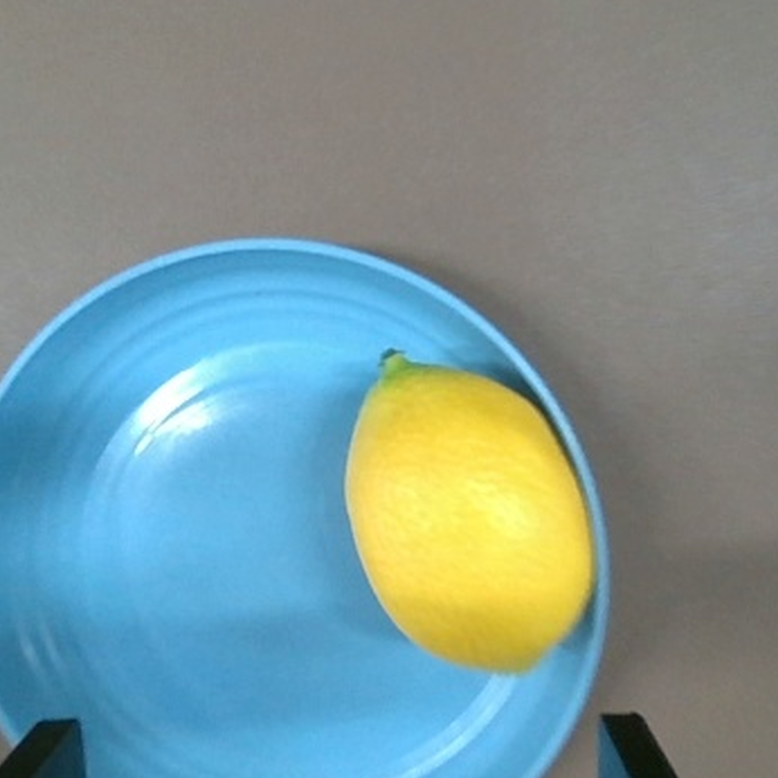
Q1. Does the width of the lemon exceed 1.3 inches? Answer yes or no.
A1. Yes

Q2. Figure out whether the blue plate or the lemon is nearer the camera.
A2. The lemon

